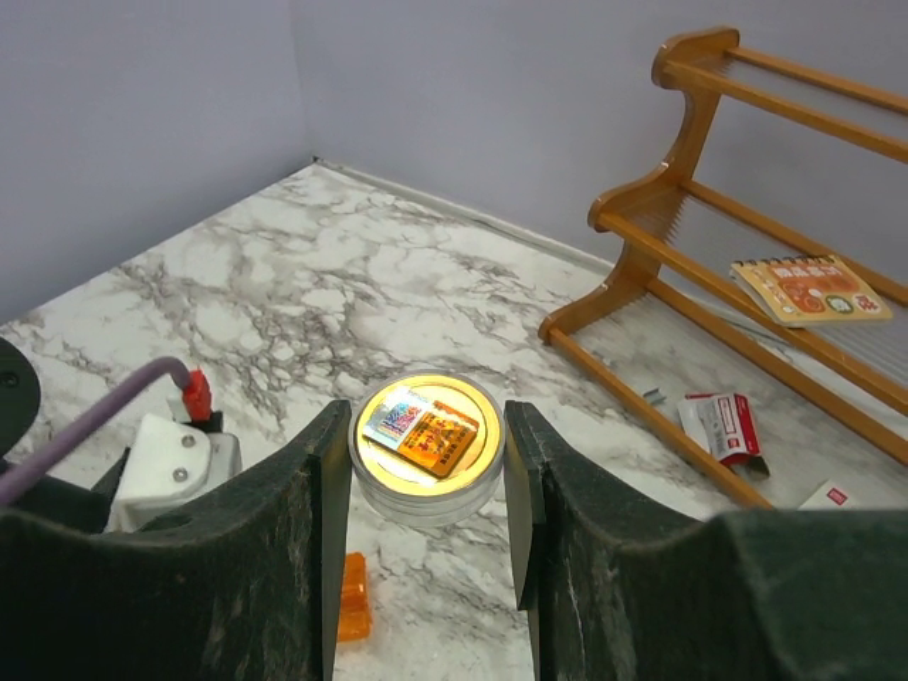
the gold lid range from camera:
0.147 m.
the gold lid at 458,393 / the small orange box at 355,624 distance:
0.321 m.
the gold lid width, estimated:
0.036 m.
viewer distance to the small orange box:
0.397 m.
